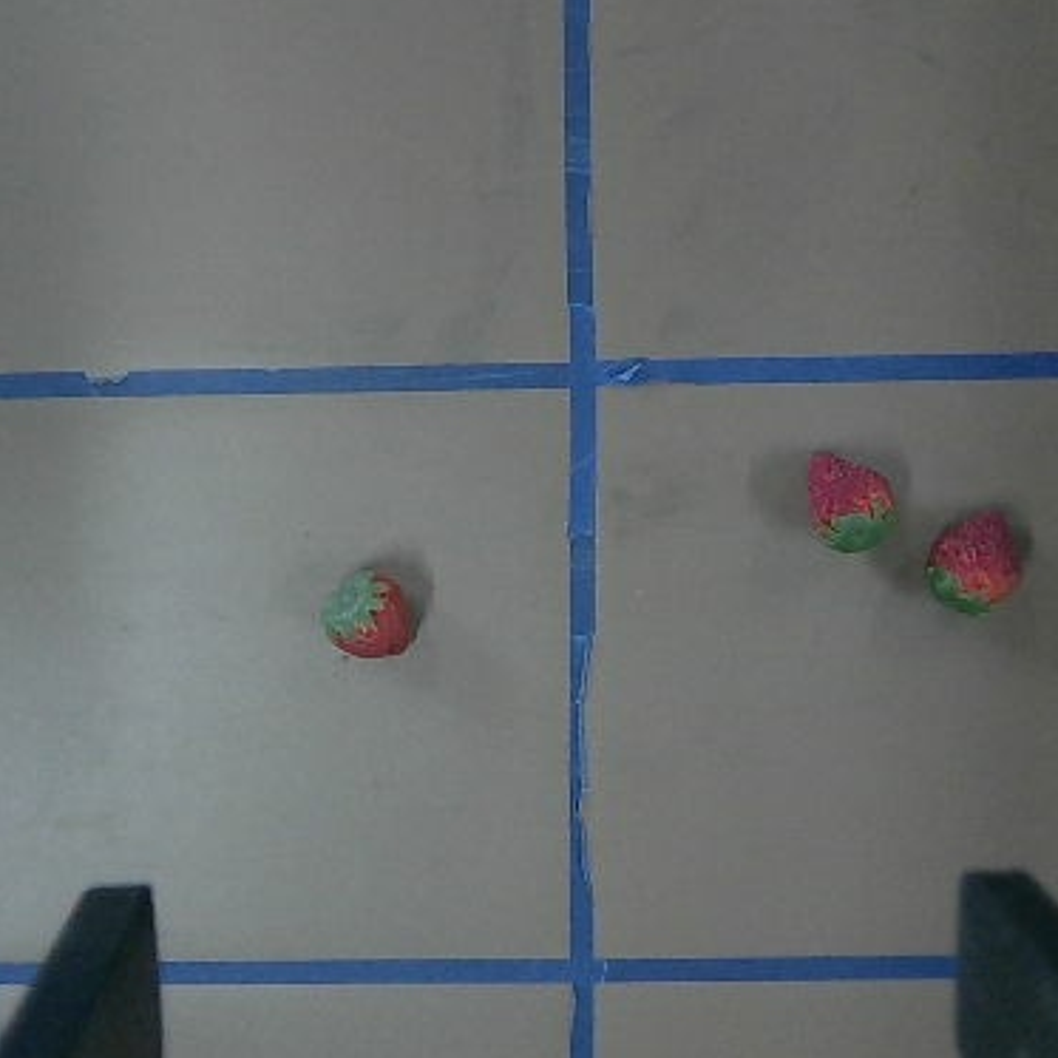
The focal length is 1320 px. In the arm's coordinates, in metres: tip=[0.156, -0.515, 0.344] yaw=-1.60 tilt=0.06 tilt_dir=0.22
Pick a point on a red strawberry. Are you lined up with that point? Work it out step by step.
Red strawberry: pixel (971, 571)
Where the gripper would land: (505, 546)
Offset right in the picture ≈ 0.165 m
Offset up in the picture ≈ -0.008 m
Picture right, in the arm's axes = (cos(yaw), sin(yaw)) = (cos(-1.60), sin(-1.60)) = (-0.029, -1.000)
Picture up, in the arm's axes = (-sin(yaw), cos(yaw)) = (1.000, -0.029)
Move = offset right × picture right + offset up × picture up = 0.165 × (-0.029, -1.000) + (-0.008) × (1.000, -0.029) = (-0.013, -0.165) m
Target = tip + move = (0.156, -0.515) + (-0.013, -0.165) = (0.143, -0.680) m
Distance to move = √((-0.013)² + (-0.165)²) = 0.166 m
Lined up (within 0.02 m)? 0.166 ≥ 0.02, so no
